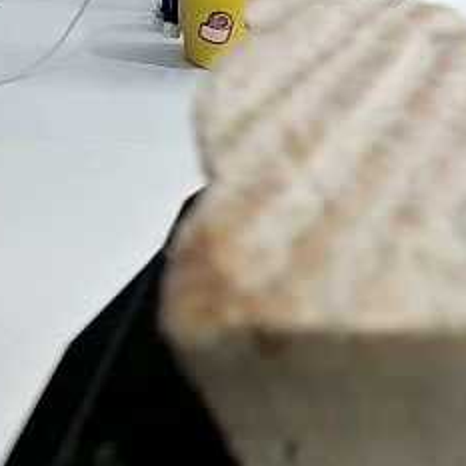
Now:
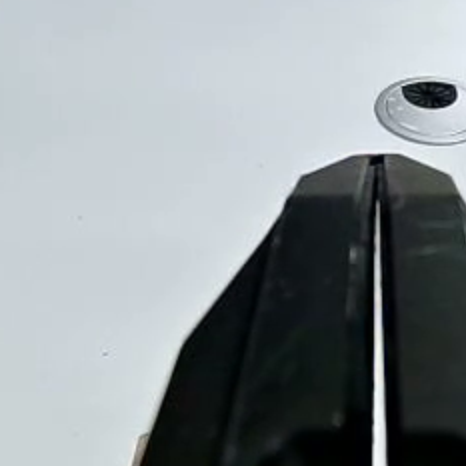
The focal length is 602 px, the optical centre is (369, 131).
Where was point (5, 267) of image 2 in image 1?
out of view
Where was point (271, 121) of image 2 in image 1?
[40, 287]
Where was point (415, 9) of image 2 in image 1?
hidden
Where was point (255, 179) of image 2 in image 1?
[8, 356]
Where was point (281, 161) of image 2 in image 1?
[39, 333]
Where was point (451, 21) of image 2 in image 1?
hidden
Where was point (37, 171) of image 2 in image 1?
out of view
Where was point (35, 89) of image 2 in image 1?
out of view
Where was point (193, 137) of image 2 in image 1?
out of view
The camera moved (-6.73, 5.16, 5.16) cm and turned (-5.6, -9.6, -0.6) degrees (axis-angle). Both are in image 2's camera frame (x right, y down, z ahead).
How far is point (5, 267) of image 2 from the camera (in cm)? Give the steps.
Match in image 1: out of view, so can't triangulate
Depth ≈ 21.5 cm
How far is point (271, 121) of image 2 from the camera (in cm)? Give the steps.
Match in image 1: (40, 287)
Lens distortion: small
Corrected for the turn = (40, 287) rotated by (5.6, 9.6, 0.6) degrees = (165, 214)
Disparity in x = 165 − 271 = -106 px
Pixels from centre = 165 − 369 = -204 px
Depth = (focal length × move right − pixels from centre × move ahead) / disparity = (602 × (-6.73) − (-204) × 5.16) / (-106) = (-4051.46 − (-1052.64)) / (-106) = -2998.82 / (-106) = 28.3 cm
